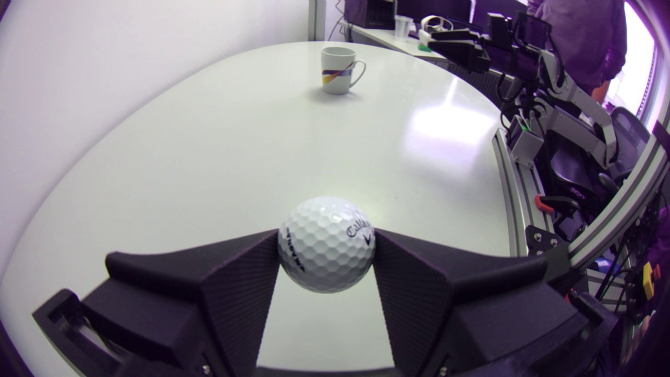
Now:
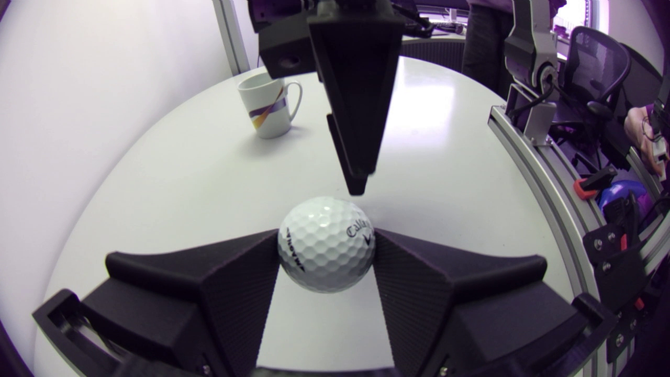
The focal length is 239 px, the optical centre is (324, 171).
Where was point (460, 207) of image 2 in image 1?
[444, 175]
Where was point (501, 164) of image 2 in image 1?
[487, 167]
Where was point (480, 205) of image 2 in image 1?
[459, 180]
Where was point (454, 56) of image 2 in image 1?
[501, 92]
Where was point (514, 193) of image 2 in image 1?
[488, 186]
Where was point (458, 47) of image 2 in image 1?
[508, 85]
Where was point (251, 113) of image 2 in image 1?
[324, 71]
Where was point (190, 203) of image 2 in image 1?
[261, 115]
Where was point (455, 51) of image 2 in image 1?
[504, 87]
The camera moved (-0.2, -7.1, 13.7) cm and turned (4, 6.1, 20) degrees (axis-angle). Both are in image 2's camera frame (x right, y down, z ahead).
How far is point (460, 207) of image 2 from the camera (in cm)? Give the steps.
Same point in image 1: (444, 175)
Lens distortion: too large to triangulate
Estimated depth ≈ 24.1 cm
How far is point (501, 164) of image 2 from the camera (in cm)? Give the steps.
Same point in image 1: (487, 167)
Lens distortion: too large to triangulate
Estimated depth ≈ 27.7 cm
